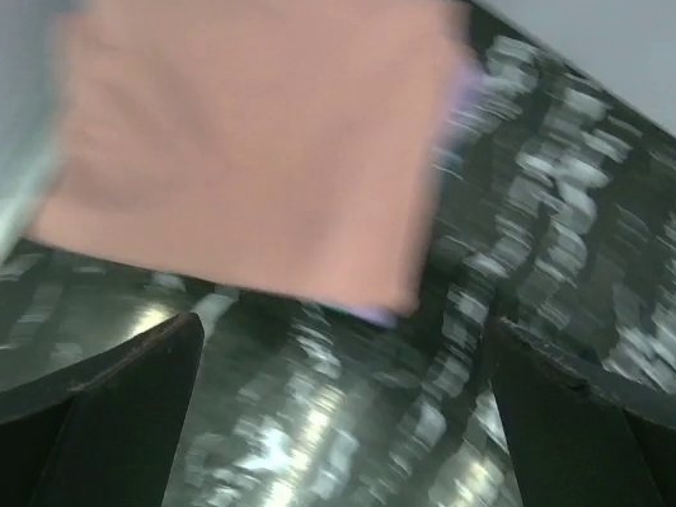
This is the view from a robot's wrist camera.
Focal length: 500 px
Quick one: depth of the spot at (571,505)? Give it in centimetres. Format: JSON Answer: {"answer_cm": 9.3}
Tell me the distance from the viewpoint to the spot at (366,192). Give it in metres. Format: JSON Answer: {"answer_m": 0.319}
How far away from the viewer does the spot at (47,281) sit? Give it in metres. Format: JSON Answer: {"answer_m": 0.354}
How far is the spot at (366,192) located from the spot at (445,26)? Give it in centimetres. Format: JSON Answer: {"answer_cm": 12.6}
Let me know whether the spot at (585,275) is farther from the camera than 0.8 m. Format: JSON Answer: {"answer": false}
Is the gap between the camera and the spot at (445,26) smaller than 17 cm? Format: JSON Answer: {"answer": false}
